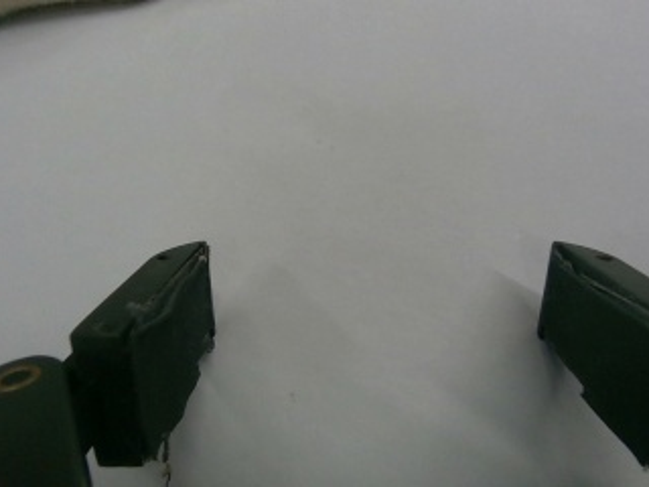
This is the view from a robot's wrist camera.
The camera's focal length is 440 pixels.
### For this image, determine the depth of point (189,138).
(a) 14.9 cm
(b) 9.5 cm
a

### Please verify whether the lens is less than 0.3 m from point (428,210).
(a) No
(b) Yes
b

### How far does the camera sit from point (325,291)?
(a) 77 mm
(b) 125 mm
b

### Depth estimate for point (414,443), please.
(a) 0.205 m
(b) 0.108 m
b

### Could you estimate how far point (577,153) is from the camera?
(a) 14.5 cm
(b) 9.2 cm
a

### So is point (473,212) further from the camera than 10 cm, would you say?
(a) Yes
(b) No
a

